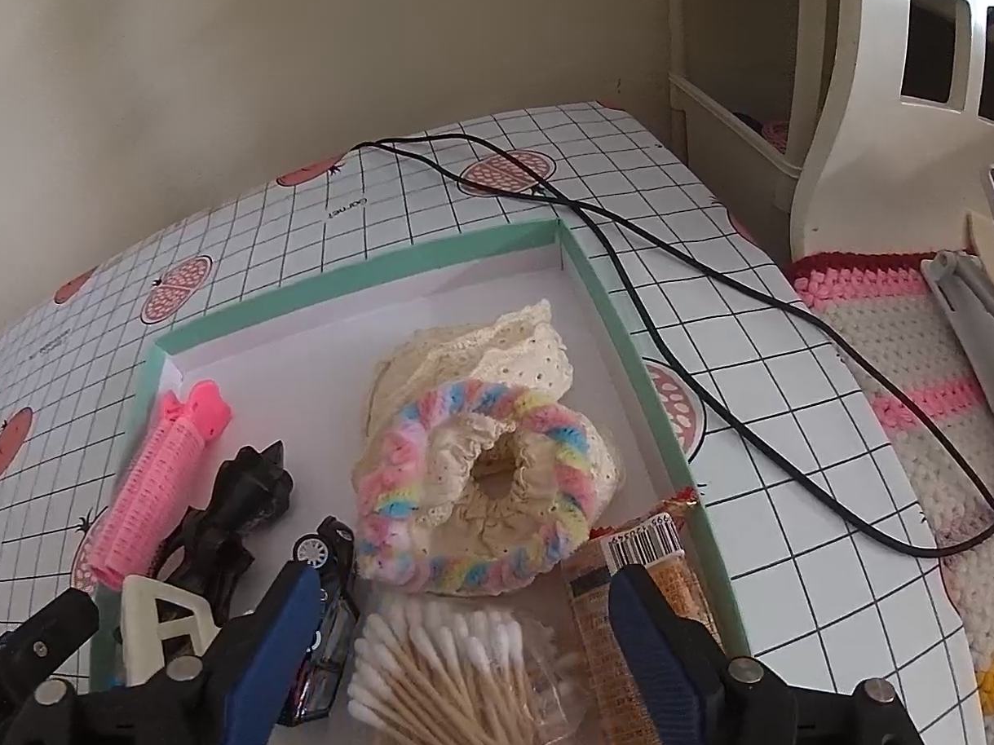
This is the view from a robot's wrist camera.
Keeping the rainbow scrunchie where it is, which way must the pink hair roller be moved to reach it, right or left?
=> right
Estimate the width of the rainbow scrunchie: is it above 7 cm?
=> nope
